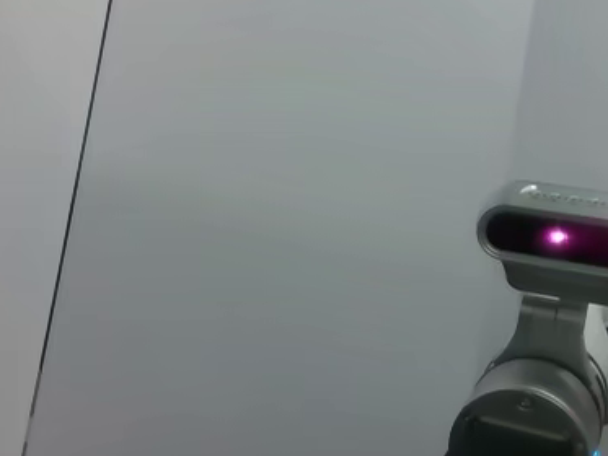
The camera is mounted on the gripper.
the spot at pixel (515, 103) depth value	35.7 inches
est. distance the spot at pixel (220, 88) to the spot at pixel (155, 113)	2.6 inches
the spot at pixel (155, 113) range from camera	36.7 inches
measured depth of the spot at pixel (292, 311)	35.2 inches
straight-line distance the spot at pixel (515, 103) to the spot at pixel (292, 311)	10.9 inches
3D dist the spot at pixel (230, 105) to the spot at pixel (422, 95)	7.0 inches
